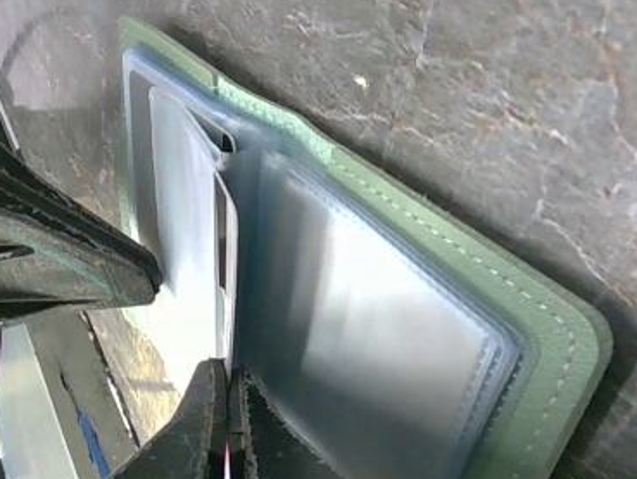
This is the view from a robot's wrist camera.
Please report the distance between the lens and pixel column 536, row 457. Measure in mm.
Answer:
approx. 96 millimetres
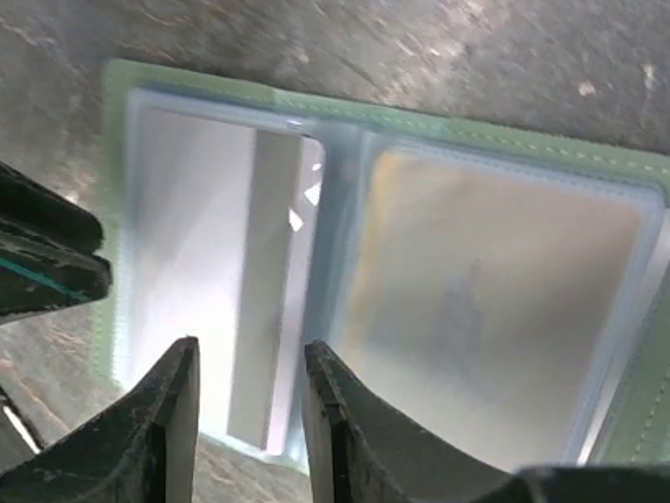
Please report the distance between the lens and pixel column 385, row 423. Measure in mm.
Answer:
approx. 95 millimetres
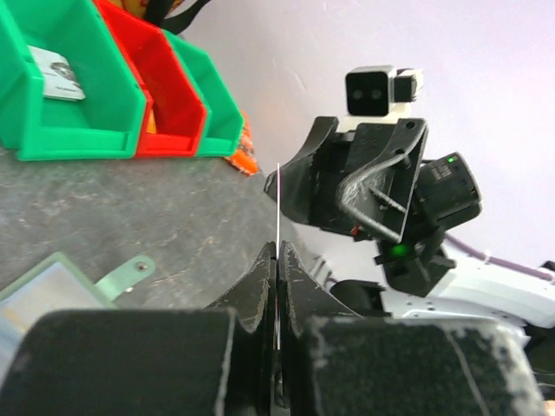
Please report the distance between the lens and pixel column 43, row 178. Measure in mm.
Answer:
approx. 307 millimetres
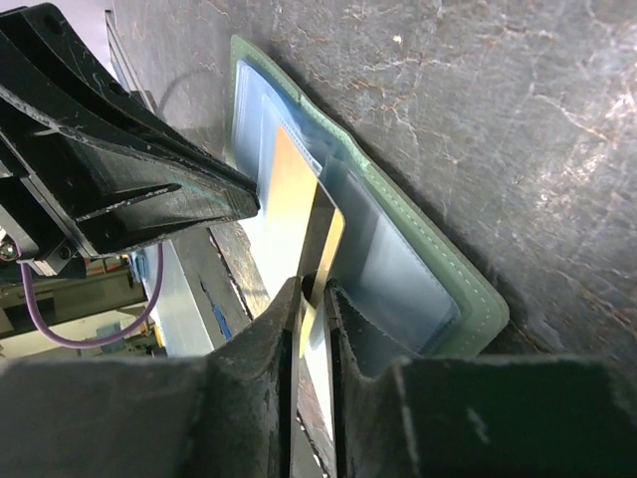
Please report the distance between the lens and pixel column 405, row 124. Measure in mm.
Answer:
approx. 108 millimetres
